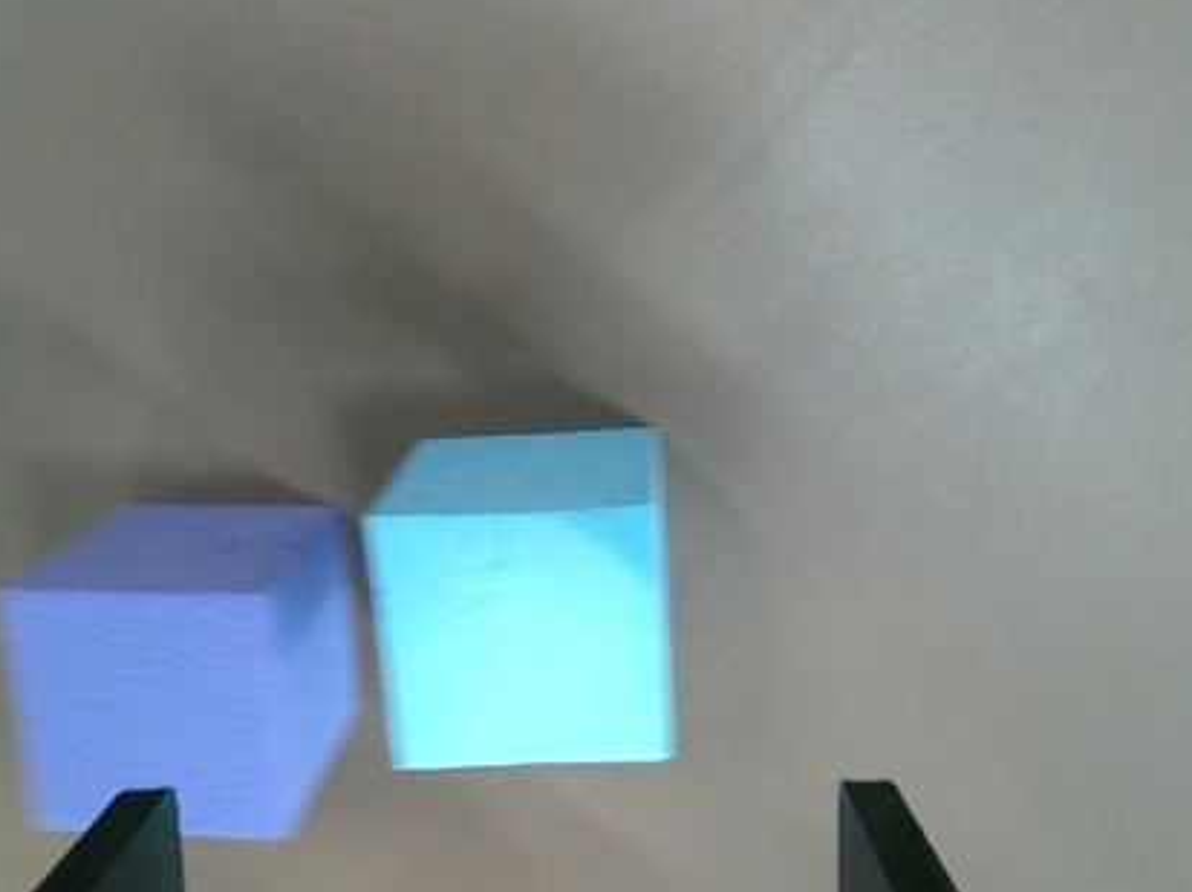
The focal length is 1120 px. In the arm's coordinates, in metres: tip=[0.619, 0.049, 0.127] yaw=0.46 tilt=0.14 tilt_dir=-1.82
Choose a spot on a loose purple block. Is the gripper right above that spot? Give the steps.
Loose purple block: at (183, 668)
Going straight down, the gripper lands at: (561, 606)
Error right in the picture: about -0.083 m
Error up in the picture: about -0.017 m
Picture right, in the arm's axes = (cos(yaw), sin(yaw)) = (cos(0.46), sin(0.46)) = (0.896, 0.444)
Picture up, in the arm's axes = (-sin(yaw), cos(yaw)) = (-0.444, 0.896)
Move = error right * picture right + error up * picture up = -0.083 * (0.896, 0.444) + (-0.017) * (-0.444, 0.896) = (-0.067, -0.052) m
Goal = tip + move = (0.619, 0.049) + (-0.067, -0.052) = (0.552, -0.003) m
Length of the move = sqrt((-0.067)^2 + (-0.052)^2) = 0.085 m
Lined up (within 0.02 m)? 0.085 >= 0.02, so no
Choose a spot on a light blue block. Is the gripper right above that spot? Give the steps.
Light blue block: at (523, 596)
Going straight down, the gripper lands at: (561, 606)
Error right in the picture: about -0.008 m
Error up in the picture: about 0.002 m
Picture right, in the arm's axes = (cos(yaw), sin(yaw)) = (cos(0.46), sin(0.46)) = (0.896, 0.444)
Picture up, in the arm's axes = (-sin(yaw), cos(yaw)) = (-0.444, 0.896)
Move = error right * picture right + error up * picture up = -0.008 * (0.896, 0.444) + 0.002 * (-0.444, 0.896) = (-0.008, -0.002) m
Goal = tip + move = (0.619, 0.049) + (-0.008, -0.002) = (0.611, 0.047) m
Length of the move = sqrt((-0.008)^2 + (-0.002)^2) = 0.008 m
Lined up (within 0.02 m)? 0.008 < 0.02, so yes
